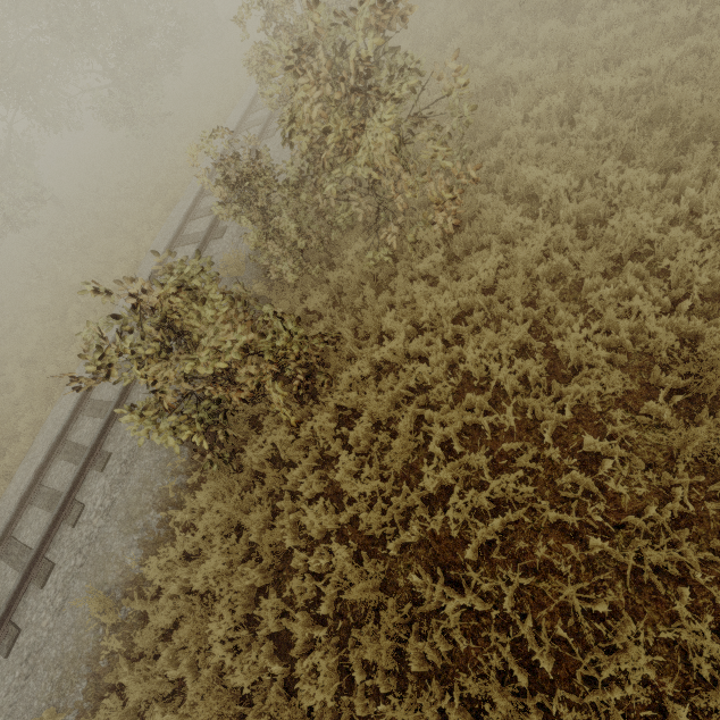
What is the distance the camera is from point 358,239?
24.2ft

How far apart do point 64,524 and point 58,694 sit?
272 cm

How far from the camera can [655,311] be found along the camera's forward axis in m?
4.96

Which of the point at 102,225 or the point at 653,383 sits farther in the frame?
the point at 102,225

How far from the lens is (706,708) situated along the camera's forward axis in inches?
128

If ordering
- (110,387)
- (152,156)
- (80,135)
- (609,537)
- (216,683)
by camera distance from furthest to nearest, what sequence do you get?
(80,135) > (152,156) > (110,387) > (216,683) > (609,537)

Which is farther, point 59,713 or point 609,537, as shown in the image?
point 59,713

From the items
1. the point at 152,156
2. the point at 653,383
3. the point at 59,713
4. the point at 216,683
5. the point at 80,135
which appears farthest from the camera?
the point at 80,135

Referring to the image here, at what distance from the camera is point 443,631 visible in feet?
14.2

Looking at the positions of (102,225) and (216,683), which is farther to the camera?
(102,225)

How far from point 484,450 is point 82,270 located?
1654cm

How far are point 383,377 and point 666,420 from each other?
12.1ft

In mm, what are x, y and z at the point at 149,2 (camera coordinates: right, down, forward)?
(-9410, -15969, 16308)

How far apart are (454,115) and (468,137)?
2.39 m

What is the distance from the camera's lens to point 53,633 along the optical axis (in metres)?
6.18

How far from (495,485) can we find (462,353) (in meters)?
2.13

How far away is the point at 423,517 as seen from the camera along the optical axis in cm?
502

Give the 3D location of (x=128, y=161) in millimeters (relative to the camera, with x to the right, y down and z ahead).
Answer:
(-11277, -9677, 17788)

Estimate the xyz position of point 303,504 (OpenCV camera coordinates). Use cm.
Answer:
(-85, 220, 551)

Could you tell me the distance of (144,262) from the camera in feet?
37.9

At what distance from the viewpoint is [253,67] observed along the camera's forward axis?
24.7 ft

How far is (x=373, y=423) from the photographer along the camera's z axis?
5.86m

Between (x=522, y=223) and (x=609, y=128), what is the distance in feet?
8.14
